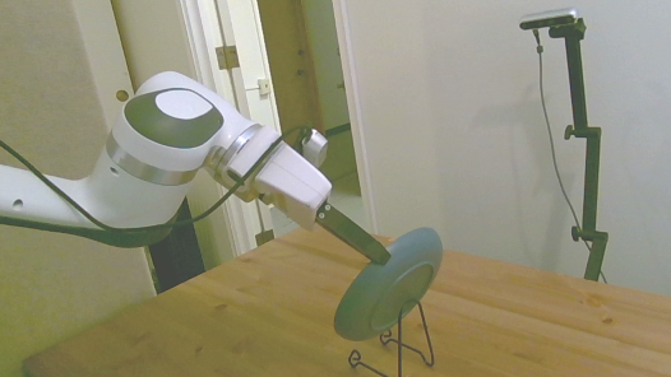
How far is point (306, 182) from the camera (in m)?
0.526
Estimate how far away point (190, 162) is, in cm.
51.9
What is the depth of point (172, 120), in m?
0.500
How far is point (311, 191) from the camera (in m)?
0.524
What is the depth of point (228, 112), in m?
0.601
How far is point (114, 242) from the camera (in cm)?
53.6
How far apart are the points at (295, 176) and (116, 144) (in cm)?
17.7
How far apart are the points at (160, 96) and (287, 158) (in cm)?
14.3
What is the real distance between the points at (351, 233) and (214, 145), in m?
0.188
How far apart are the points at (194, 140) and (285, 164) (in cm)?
9.4
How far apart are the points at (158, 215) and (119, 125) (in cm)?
10.5
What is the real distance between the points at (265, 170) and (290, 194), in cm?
3.8
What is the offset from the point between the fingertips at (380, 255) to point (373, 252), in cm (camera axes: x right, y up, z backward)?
-0.9, 0.5, 1.0
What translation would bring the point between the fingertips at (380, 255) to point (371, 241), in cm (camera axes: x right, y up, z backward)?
-1.1, 1.8, 0.8
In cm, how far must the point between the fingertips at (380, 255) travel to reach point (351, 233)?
4.8
